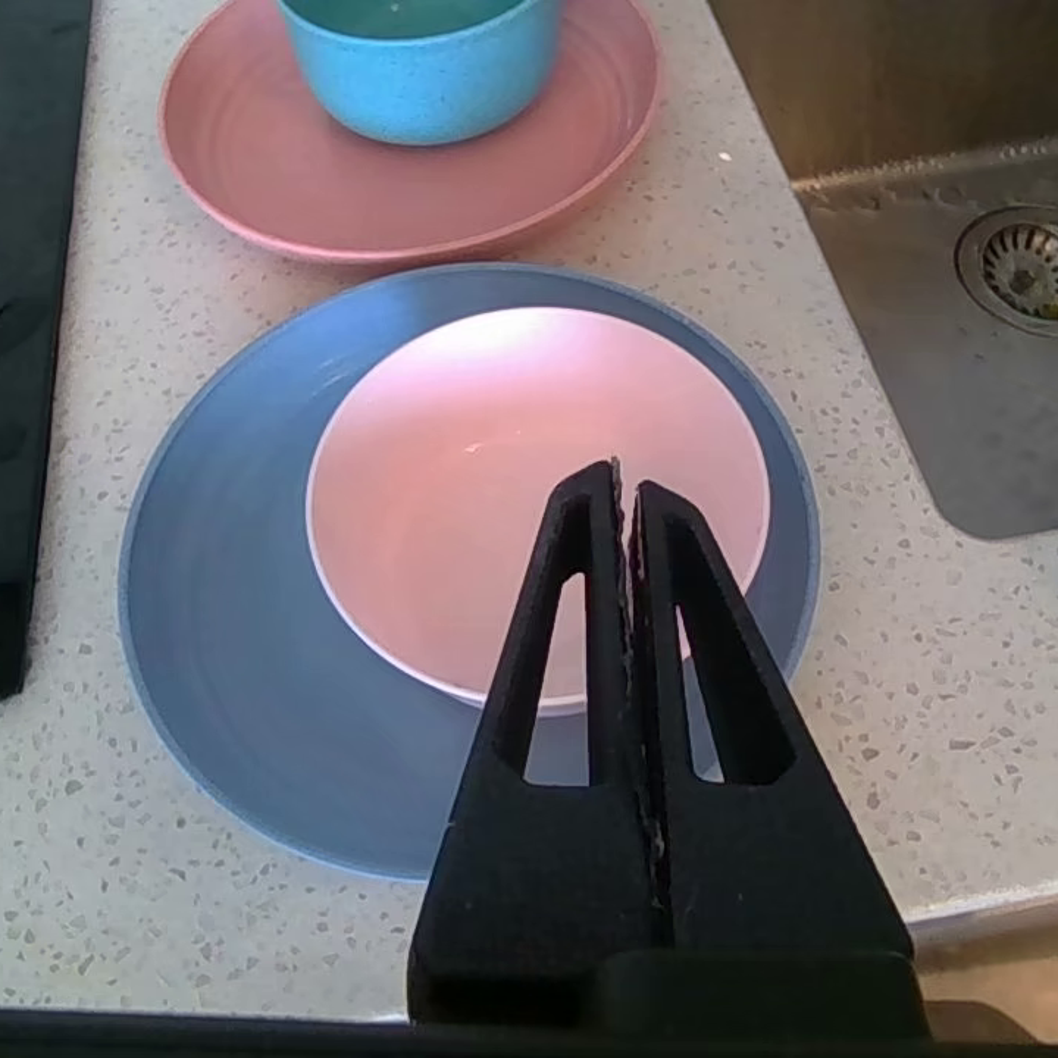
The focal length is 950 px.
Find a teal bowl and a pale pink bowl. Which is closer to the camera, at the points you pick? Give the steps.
Teal bowl: at (425, 71), depth ~ 33.6 cm
Pale pink bowl: at (529, 391), depth ~ 28.3 cm
Compare the depths: 28.3 < 33.6
Closer: pale pink bowl
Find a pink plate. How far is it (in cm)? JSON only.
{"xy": [334, 196], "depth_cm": 36.8}
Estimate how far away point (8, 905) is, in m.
0.253
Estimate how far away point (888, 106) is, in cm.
61.3
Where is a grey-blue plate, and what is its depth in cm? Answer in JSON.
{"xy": [321, 744], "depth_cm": 25.8}
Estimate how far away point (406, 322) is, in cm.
32.0
